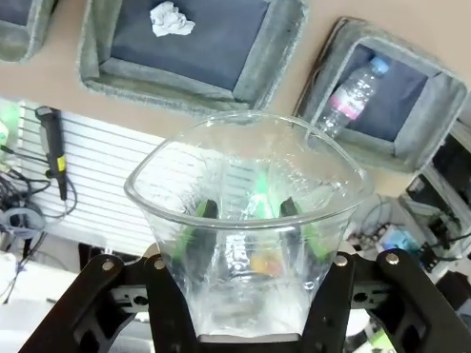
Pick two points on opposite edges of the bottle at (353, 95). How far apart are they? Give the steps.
Actual size ~ 5.5 cm
Endpoints: (340, 86), (366, 105)
Size in pixels = sqrt((366 - 340)**2 + (105 - 86)**2) = 32 px
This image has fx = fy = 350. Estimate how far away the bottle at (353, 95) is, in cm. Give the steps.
Distance from the camera = focal length * actual size / size in pixels = 350 * 5.5 / 32 = 60.2 cm
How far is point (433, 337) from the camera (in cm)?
6.5
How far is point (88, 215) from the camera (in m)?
0.880
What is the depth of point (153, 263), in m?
0.103
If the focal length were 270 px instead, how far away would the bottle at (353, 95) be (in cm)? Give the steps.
Distance from the camera = focal length * actual size / size in pixels = 270 * 5.5 / 32 = 46.4 cm
